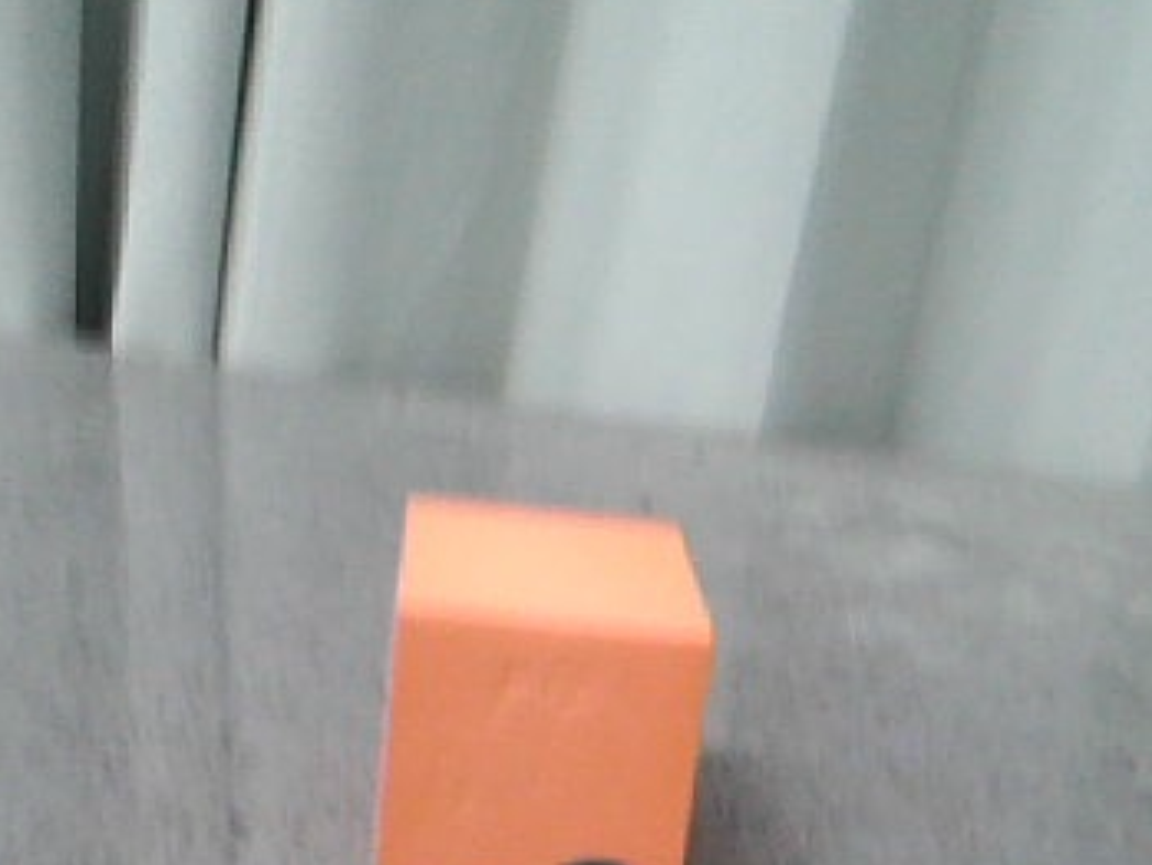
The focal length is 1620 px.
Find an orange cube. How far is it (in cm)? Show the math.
Location: (556, 628)
Opposite edges: (390, 686), (702, 713)
Size in pixels = sqrt((702 - 390)^2 + (713 - 686)^2) = 313 px
Real size ≈ 6.0 cm
Depth = focal length * real size / size in pixels = 1620 * 6.0 / 313 = 31.1 cm
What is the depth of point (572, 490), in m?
0.583
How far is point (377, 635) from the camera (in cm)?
44.4
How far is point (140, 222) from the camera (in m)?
0.667
